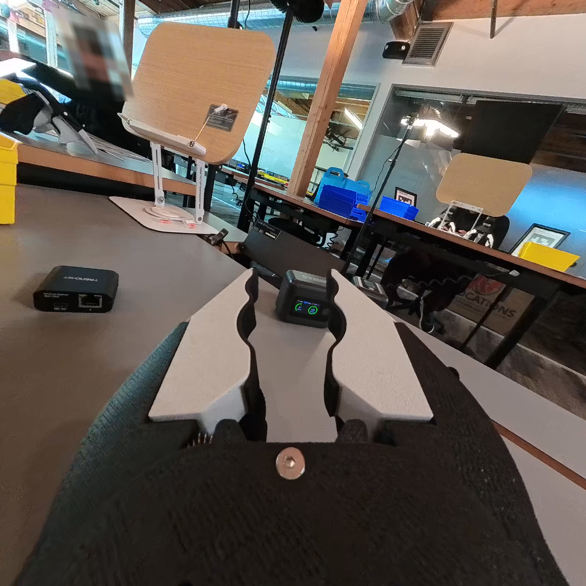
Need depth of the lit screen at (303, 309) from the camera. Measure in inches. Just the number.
12.4
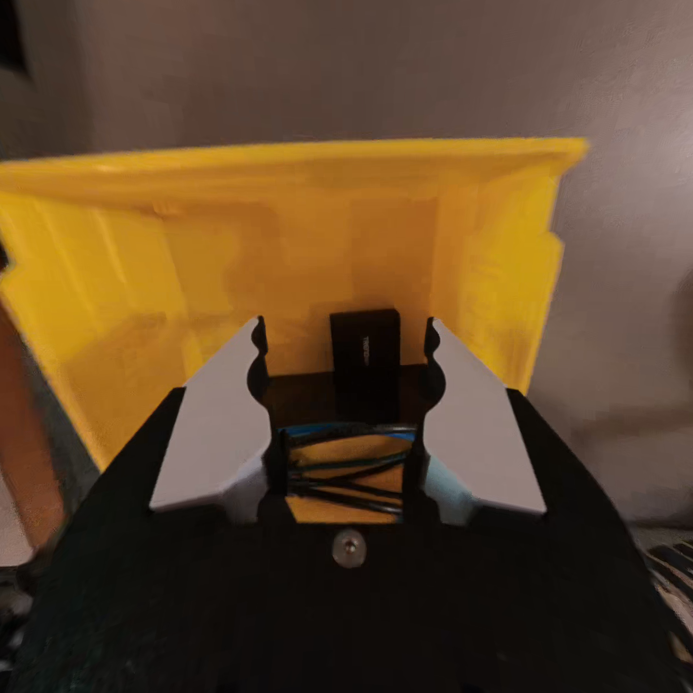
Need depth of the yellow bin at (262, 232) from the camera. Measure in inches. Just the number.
7.7
